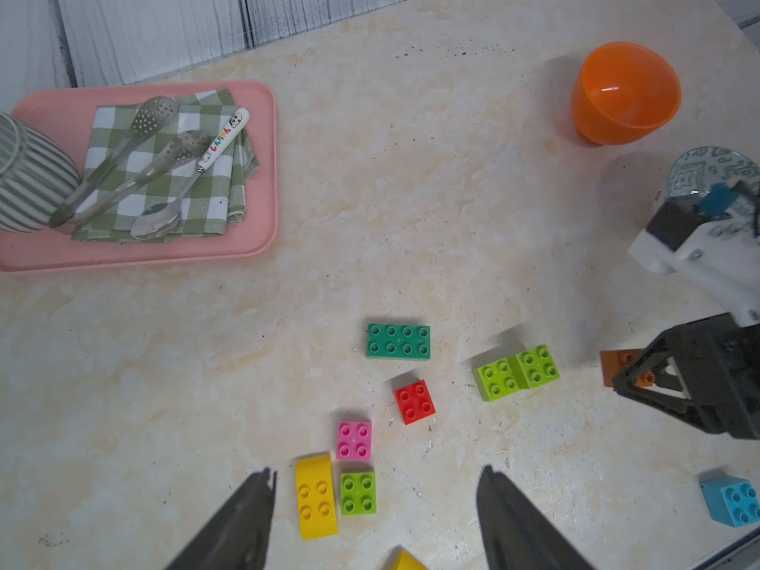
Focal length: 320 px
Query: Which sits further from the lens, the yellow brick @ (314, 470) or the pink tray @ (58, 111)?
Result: the pink tray
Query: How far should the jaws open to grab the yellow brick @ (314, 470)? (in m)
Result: 0.031 metres
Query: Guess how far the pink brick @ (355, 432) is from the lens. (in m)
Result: 0.292 metres
